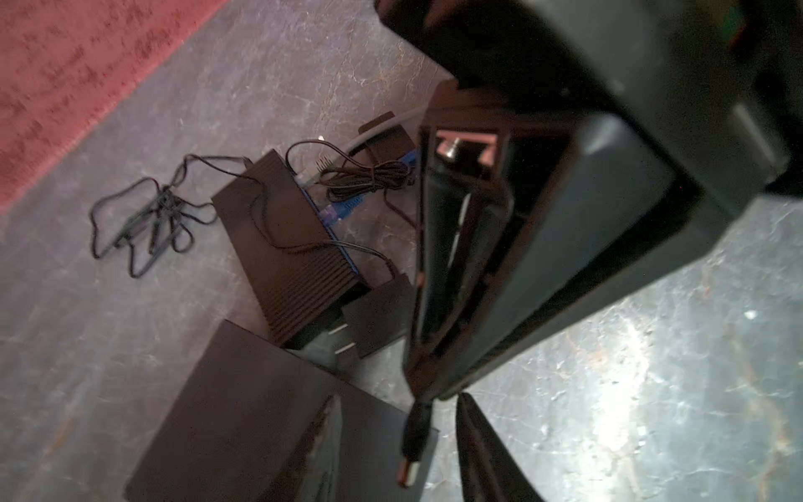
Query: Question for the scene: gripper goes 30 centimetres ahead in its facing direction — is the black ribbed switch at [286, 243] still beyond it? True or false?
Result: False
Query: What is the lateral distance, with direction, from the gripper tips to the black power adapter at [377, 312] in centimeters?
Result: left: 1.2
Query: Aligning with the black barrel plug at [412, 439]. Lateral correction? Vertical correction in centimeters?
Result: right: 0.5; down: 0.2
